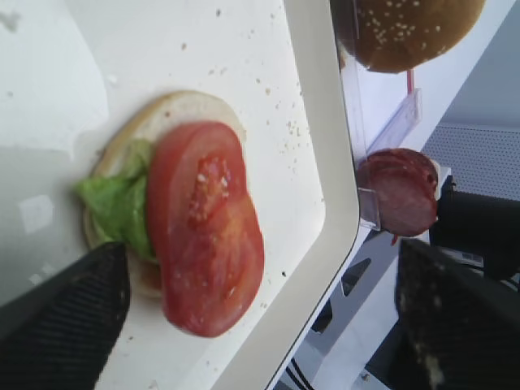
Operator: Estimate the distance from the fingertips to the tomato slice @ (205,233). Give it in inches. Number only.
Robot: 1.7
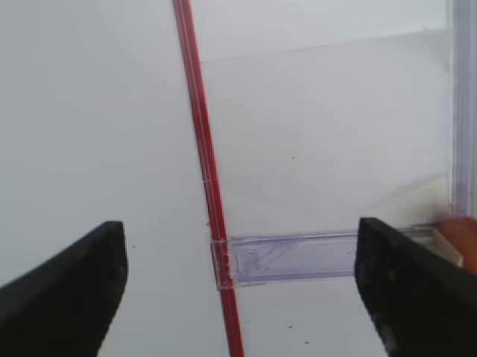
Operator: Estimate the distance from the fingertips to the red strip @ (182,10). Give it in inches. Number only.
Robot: 6.5
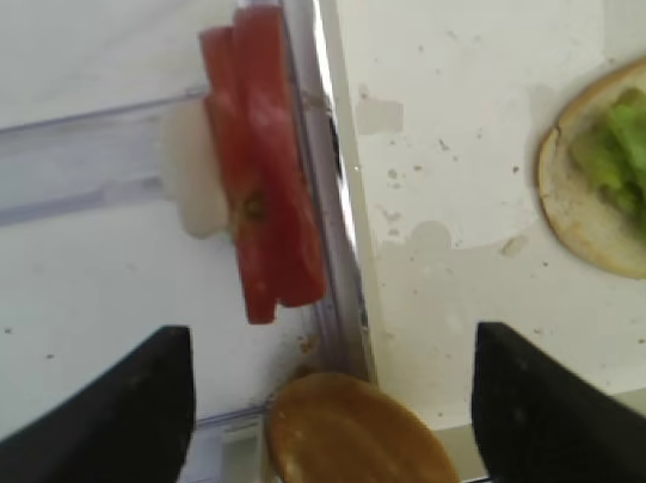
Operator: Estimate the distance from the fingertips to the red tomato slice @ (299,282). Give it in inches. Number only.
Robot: 2.1
